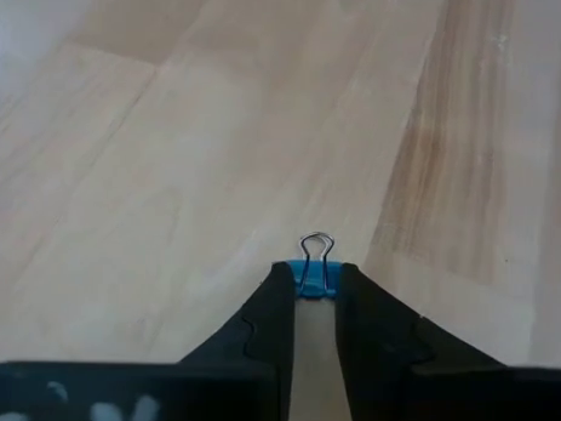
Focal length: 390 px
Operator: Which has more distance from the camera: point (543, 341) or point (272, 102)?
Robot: point (272, 102)
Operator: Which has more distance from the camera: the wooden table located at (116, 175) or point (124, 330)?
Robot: the wooden table located at (116, 175)
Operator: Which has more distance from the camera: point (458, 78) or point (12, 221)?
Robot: point (458, 78)
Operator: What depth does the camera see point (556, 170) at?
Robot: 126 mm
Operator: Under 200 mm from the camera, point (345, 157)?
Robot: yes
